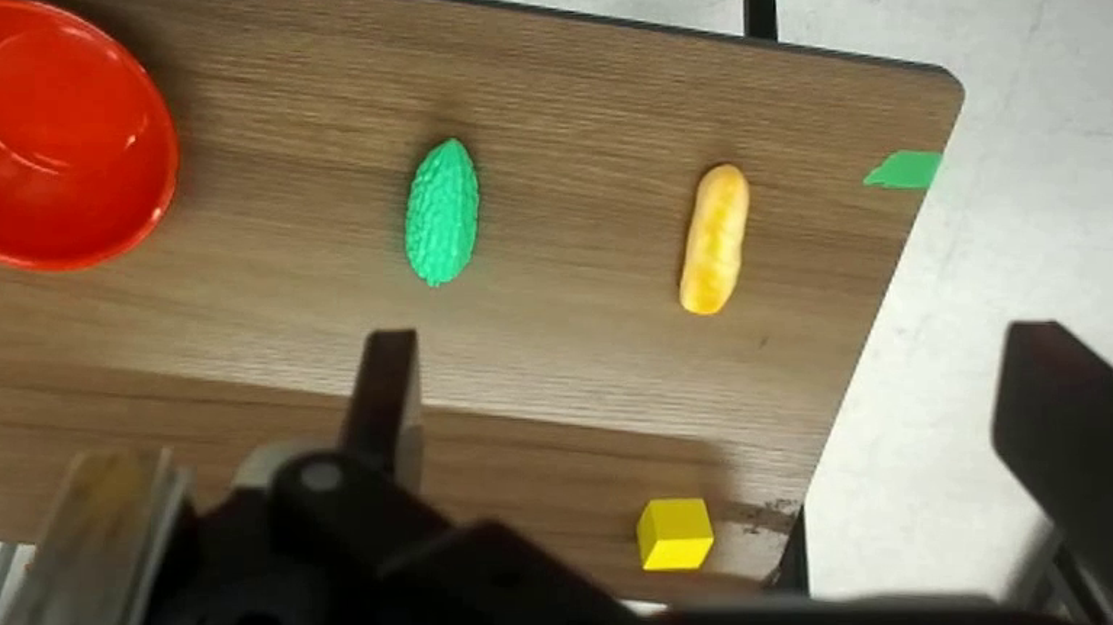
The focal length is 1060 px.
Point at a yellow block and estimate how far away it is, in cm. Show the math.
Position in the image: (675, 532)
Endpoints: (636, 535), (714, 535)
Size in the image = 714 - 636 = 78 px
Physical size ≈ 5.8 cm
Depth = focal length · physical size / size in the image = 1060 · 5.8 / 78 = 78.8 cm
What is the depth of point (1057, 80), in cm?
138.3
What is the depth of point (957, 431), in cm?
169.4
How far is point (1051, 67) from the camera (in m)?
1.373
